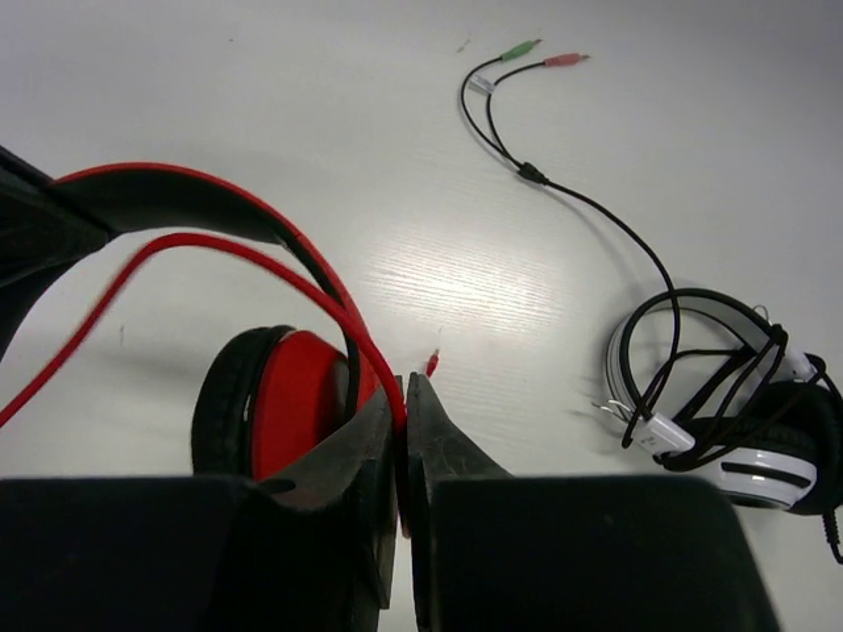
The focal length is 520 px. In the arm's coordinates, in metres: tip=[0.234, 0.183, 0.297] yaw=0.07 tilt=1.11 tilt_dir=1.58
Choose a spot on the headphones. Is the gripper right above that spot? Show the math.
Headphones: pixel (279, 389)
Spot straight below the gripper: (376, 421)
Gap right in the picture ~ -0.040 m
Gap up in the picture ~ 0.003 m
Picture right, in the arm's axes = (cos(yaw), sin(yaw)) = (cos(0.07), sin(0.07)) = (0.998, 0.070)
Picture up, in the arm's axes = (-sin(yaw), cos(yaw)) = (-0.070, 0.998)
Move = gap right * picture right + gap up * picture up = -0.040 * (0.998, 0.070) + 0.003 * (-0.070, 0.998) = (-0.040, 0.000) m
Goal = tip + move = (0.234, 0.183) + (-0.040, 0.000) = (0.194, 0.183) m
Distance to move = sqrt((-0.040)**2 + 0.000**2) = 0.040 m
Lined up (within 0.02 m)? 0.040 >= 0.02, so no
